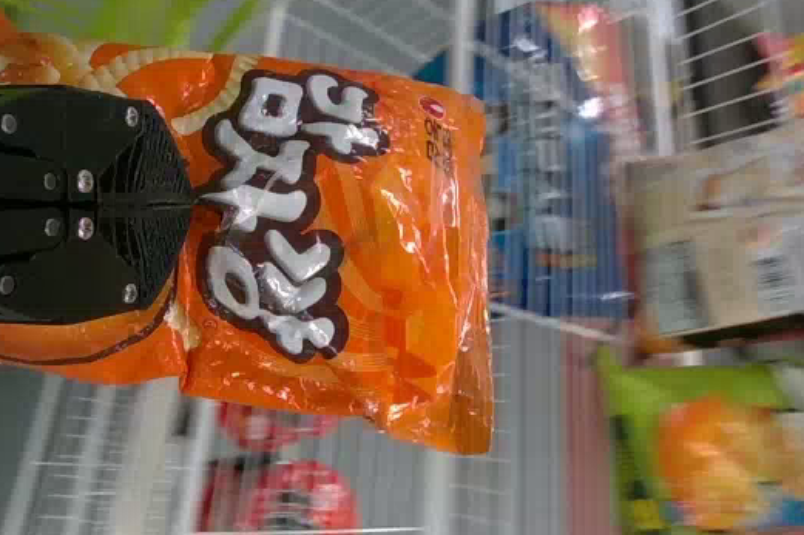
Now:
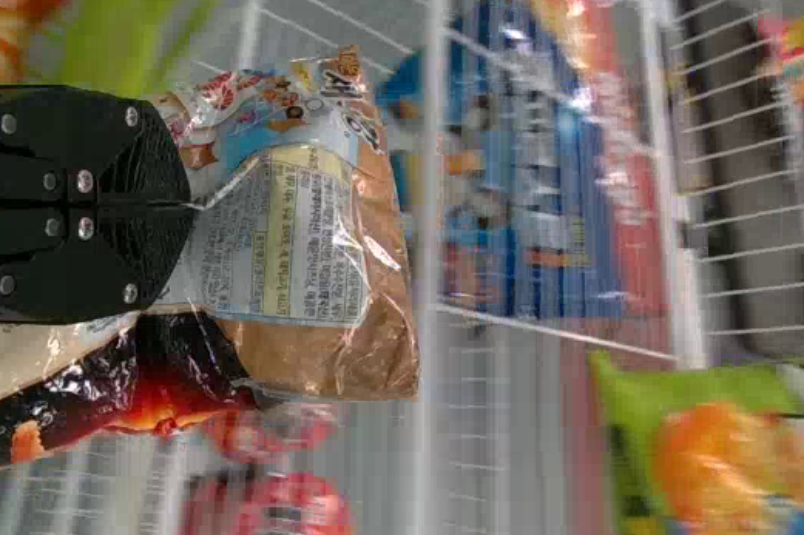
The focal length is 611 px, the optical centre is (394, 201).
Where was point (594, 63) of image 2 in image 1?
[605, 76]
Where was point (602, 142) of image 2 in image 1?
[610, 151]
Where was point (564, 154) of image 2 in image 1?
[574, 161]
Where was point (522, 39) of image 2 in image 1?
[538, 51]
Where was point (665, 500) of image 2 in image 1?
[663, 484]
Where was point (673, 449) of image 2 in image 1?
[671, 439]
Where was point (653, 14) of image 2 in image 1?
[660, 31]
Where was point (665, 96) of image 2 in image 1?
[670, 108]
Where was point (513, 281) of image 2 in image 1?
[524, 280]
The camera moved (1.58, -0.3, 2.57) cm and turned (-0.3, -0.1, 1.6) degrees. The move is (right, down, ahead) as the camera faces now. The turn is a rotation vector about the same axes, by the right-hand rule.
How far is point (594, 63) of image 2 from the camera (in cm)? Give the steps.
Match in image 1: (605, 76)
Lens distortion: small
Without the rotation = (605, 76) rotated by (0.3, 0.1, -1.6) degrees = (603, 67)
Parallax in x = 603 − 594 = 9 px, too small to triangulate
Depth ≈ 49.3 cm
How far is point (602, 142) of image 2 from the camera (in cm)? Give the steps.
Match in image 1: (610, 151)
Lens distortion: small
Without the rotation = (610, 151) rotated by (0.3, 0.1, -1.6) degrees = (610, 142)
Parallax in x = 610 − 602 = 8 px, too small to triangulate
Depth ≈ 47.7 cm
